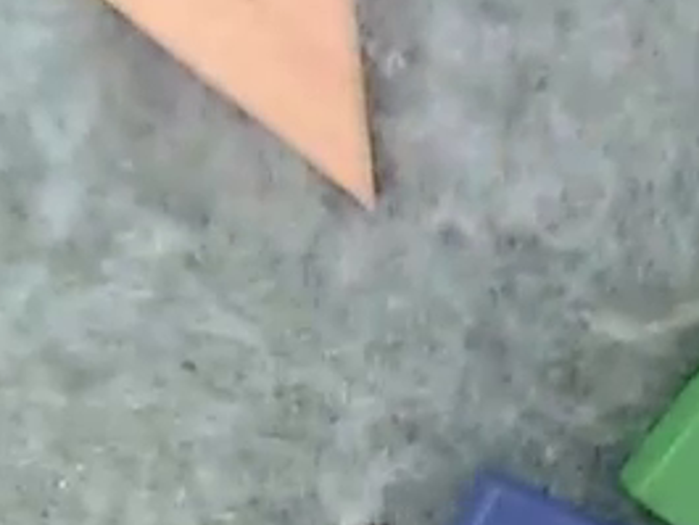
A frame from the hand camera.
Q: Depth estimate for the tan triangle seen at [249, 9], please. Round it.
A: 14 cm
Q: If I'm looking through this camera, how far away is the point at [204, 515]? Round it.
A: 15 cm
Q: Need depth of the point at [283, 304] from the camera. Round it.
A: 15 cm
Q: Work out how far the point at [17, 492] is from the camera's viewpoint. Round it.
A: 15 cm
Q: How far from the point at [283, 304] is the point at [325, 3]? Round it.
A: 4 cm
